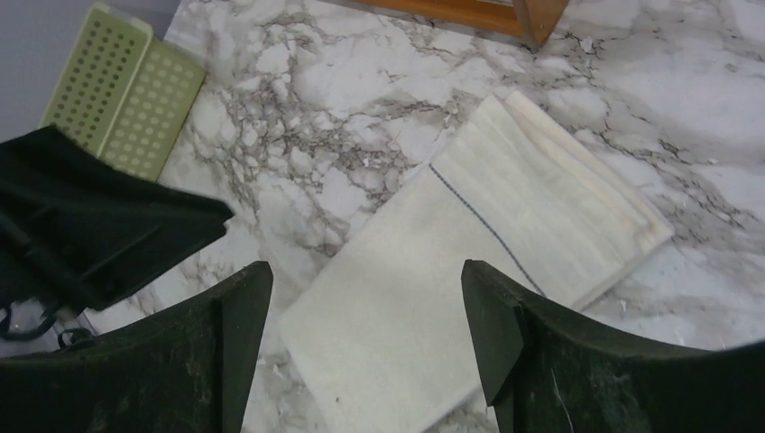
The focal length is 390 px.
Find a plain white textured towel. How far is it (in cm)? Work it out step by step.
Location: (516, 203)
Endpoints: (314, 395), (592, 155)
Size in pixels = √((592 - 314)² + (395 - 155)²) = 367 px
Real size ≈ 29.9 cm
Depth = focal length × real size / size in pixels = 390 × 29.9 / 367 = 31.8 cm
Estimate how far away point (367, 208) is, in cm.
36.5
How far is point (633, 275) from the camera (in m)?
0.255
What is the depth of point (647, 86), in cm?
27.0
